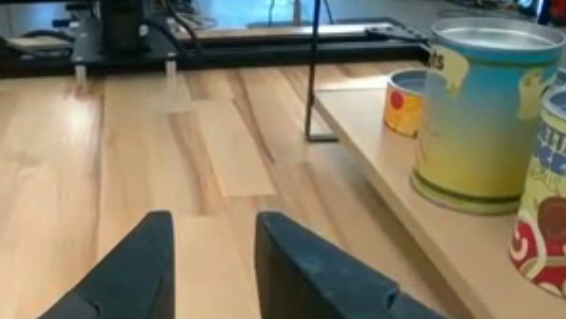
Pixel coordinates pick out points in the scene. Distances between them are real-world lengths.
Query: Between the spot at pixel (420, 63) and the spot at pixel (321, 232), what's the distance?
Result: 41.7 centimeters
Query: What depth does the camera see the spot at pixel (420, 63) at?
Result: 79.8 centimeters
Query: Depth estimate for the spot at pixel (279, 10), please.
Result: 336.3 centimeters
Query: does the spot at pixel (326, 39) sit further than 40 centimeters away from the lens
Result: yes
